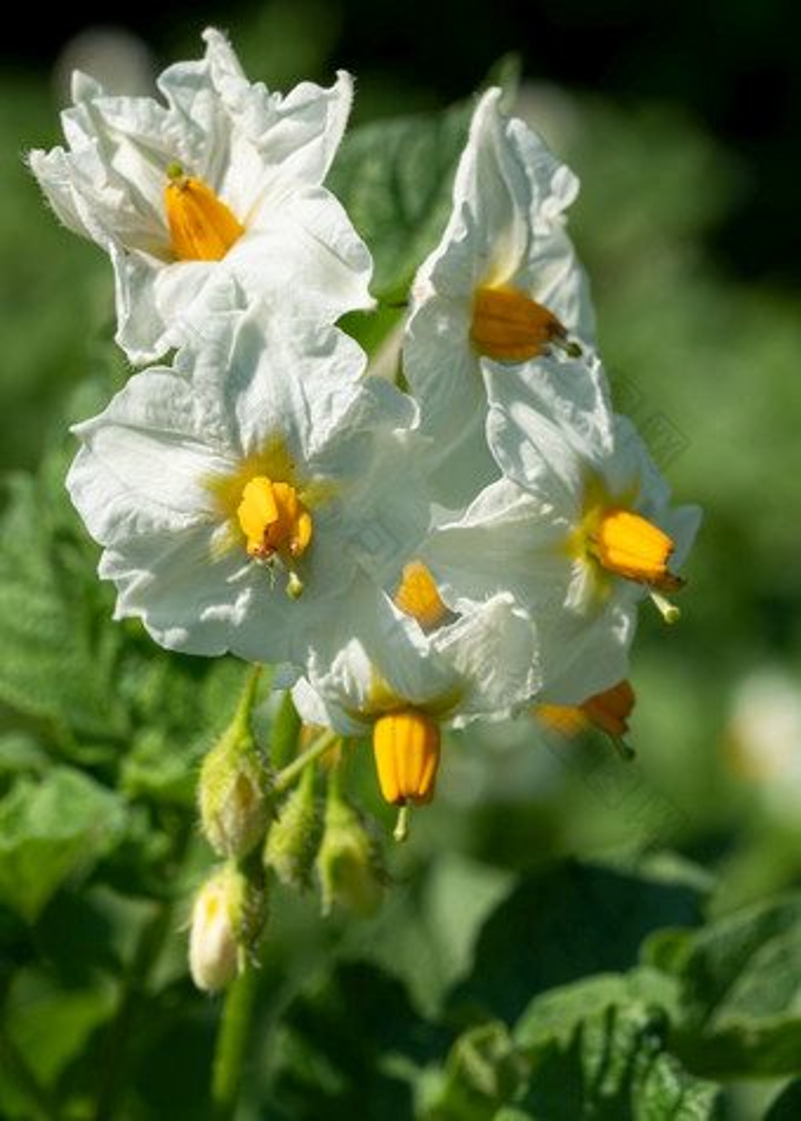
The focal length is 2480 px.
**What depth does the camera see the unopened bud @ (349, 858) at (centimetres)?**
22.8 centimetres

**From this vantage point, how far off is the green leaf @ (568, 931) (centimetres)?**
26.4 centimetres

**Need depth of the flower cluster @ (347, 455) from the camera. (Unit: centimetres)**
20.3 centimetres

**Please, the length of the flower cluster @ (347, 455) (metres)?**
0.070 metres

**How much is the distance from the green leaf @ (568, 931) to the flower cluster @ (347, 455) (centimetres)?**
8.1 centimetres

